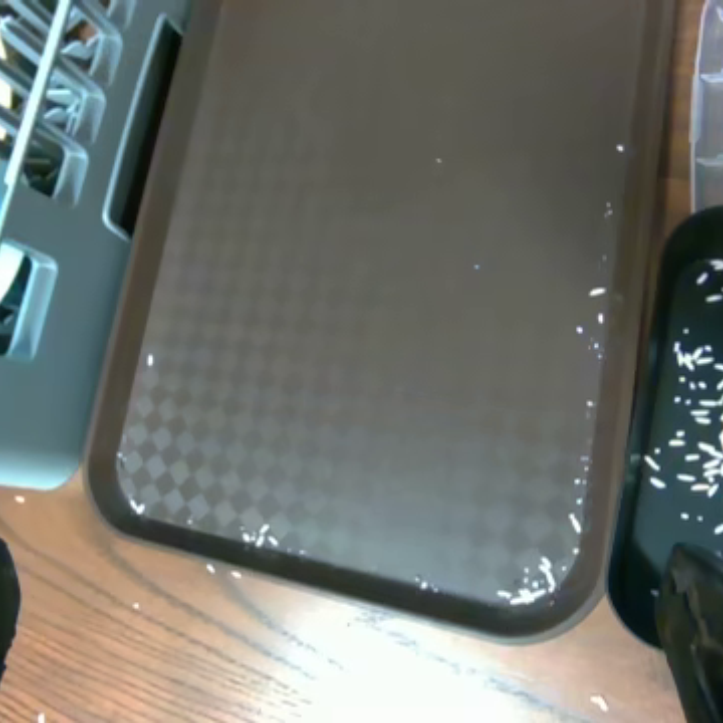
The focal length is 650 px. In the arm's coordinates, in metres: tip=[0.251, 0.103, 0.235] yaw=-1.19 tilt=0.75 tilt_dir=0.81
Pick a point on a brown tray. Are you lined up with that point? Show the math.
Brown tray: pixel (364, 402)
Going straight down, the gripper lands at: (512, 542)
Offset right in the picture ≈ -0.075 m
Offset up in the picture ≈ 0.072 m
Picture right, in the arm's axes = (cos(yaw), sin(yaw)) = (cos(-1.19), sin(-1.19)) = (0.372, -0.928)
Picture up, in the arm's axes = (-sin(yaw), cos(yaw)) = (0.928, 0.372)
Move = offset right · picture right + offset up · picture up = -0.075 · (0.372, -0.928) + 0.072 · (0.928, 0.372) = (0.039, 0.096) m
Target = tip + move = (0.251, 0.103) + (0.039, 0.096) = (0.290, 0.199) m
Length of the move = √(0.039² + 0.096²) = 0.104 m
Lined up (within 0.02 m)? 0.104 ≥ 0.02, so no
